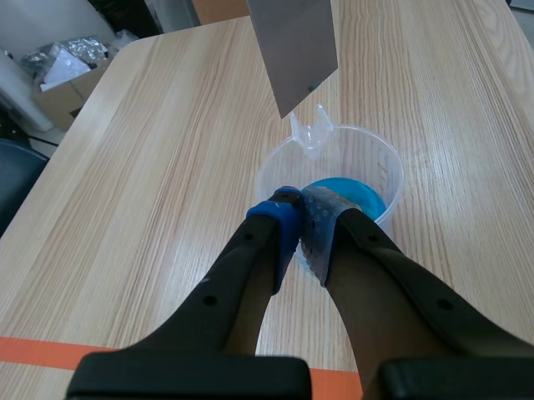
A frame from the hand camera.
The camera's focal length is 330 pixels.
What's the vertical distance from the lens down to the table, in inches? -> 9.9 inches.
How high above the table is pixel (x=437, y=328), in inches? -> 7.1 inches.
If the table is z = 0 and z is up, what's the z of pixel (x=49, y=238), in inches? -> 0.0 inches.
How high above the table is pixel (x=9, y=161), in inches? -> 1.1 inches.
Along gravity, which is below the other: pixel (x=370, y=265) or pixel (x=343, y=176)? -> Pixel (x=343, y=176).
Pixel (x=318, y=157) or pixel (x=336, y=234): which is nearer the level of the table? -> Pixel (x=318, y=157).
